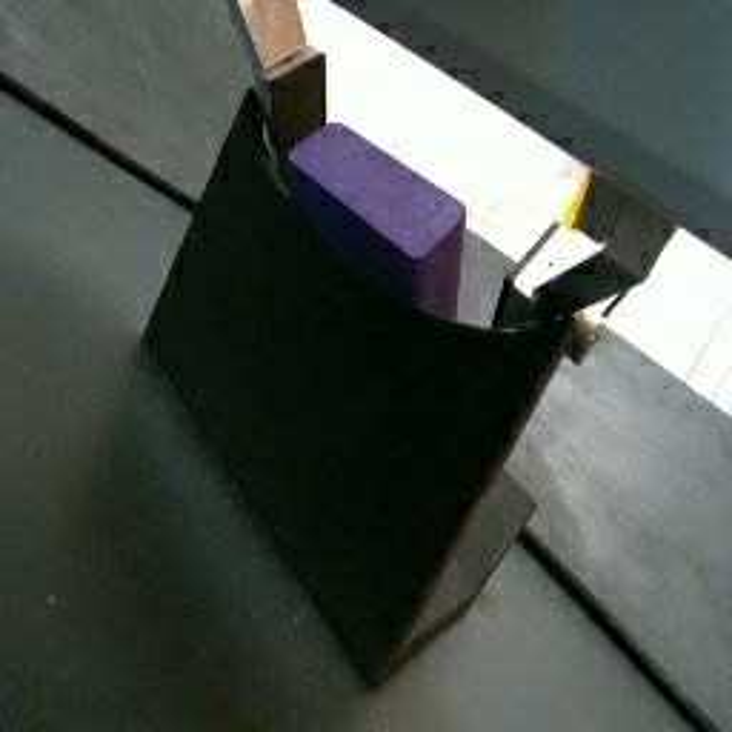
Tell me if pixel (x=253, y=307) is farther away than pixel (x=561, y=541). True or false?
False.
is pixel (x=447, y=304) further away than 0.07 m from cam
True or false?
True.
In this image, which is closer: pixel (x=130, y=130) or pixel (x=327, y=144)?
Pixel (x=327, y=144) is the nearer one.
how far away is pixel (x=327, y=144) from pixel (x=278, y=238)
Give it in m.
Best guess: 0.025 m.
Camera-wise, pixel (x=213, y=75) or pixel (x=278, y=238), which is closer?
It looks like pixel (x=278, y=238) is nearer.
